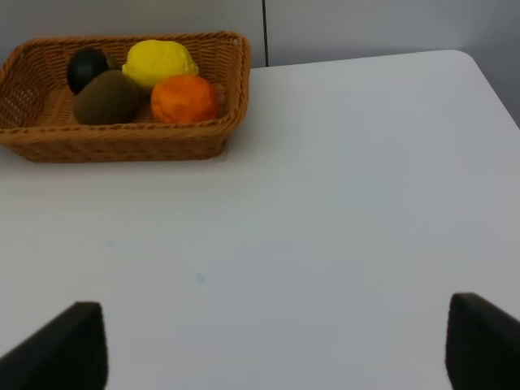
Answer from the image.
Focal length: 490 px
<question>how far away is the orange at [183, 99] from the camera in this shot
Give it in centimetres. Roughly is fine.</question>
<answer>52 cm</answer>
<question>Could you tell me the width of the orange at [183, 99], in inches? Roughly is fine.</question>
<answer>3 in</answer>
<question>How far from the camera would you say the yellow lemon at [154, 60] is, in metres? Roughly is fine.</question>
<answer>0.57 m</answer>
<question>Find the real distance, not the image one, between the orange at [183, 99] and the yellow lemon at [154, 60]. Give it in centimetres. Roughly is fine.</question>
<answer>9 cm</answer>
